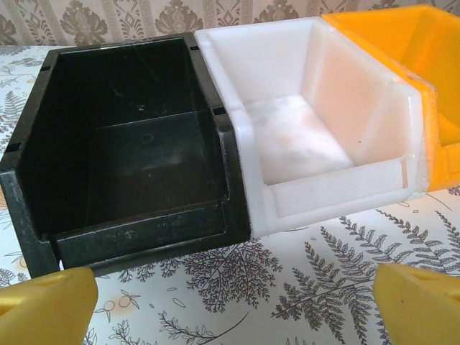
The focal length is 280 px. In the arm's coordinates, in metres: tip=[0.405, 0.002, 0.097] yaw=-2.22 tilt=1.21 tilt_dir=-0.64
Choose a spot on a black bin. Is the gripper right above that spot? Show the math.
Black bin: pixel (130, 159)
Going straight down, the gripper lands at: (238, 343)
Offset right in the picture ≈ -0.093 m
Offset up in the picture ≈ 0.144 m
Picture right, in the arm's axes = (cos(yaw), sin(yaw)) = (cos(-2.22), sin(-2.22)) = (-0.605, -0.797)
Picture up, in the arm's axes = (-sin(yaw), cos(yaw)) = (0.797, -0.605)
Move = offset right · picture right + offset up · picture up = -0.093 · (-0.605, -0.797) + 0.144 · (0.797, -0.605) = (0.171, -0.013) m
Goal = tip + move = (0.405, 0.002) + (0.171, -0.013) = (0.576, -0.011) m
Distance to move = √(0.171² + (-0.013)²) = 0.171 m
Lined up (within 0.02 m)? 0.171 ≥ 0.02, so no
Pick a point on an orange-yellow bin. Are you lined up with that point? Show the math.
Orange-yellow bin: pixel (410, 43)
Going straight down, the gripper lands at: (238, 343)
Offset right in the picture ≈ 0.188 m
Offset up in the picture ≈ 0.259 m
Picture right, in the arm's axes = (cos(yaw), sin(yaw)) = (cos(-2.22), sin(-2.22)) = (-0.605, -0.797)
Picture up, in the arm's axes = (-sin(yaw), cos(yaw)) = (0.797, -0.605)
Move = offset right · picture right + offset up · picture up = 0.188 · (-0.605, -0.797) + 0.259 · (0.797, -0.605) = (0.093, -0.307) m
Goal = tip + move = (0.405, 0.002) + (0.093, -0.307) = (0.498, -0.305) m
Distance to move = √(0.093² + (-0.307)²) = 0.321 m
Lined up (within 0.02 m)? 0.321 ≥ 0.02, so no
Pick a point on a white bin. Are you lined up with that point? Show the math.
White bin: pixel (309, 137)
Going straight down, the gripper lands at: (238, 343)
Offset right in the picture ≈ 0.071 m
Offset up in the picture ≈ 0.169 m
Picture right, in the arm's axes = (cos(yaw), sin(yaw)) = (cos(-2.22), sin(-2.22)) = (-0.605, -0.797)
Picture up, in the arm's axes = (-sin(yaw), cos(yaw)) = (0.797, -0.605)
Move = offset right · picture right + offset up · picture up = 0.071 · (-0.605, -0.797) + 0.169 · (0.797, -0.605) = (0.092, -0.159) m
Goal = tip + move = (0.405, 0.002) + (0.092, -0.159) = (0.497, -0.157) m
Distance to move = √(0.092² + (-0.159)²) = 0.184 m
Lined up (within 0.02 m)? 0.184 ≥ 0.02, so no
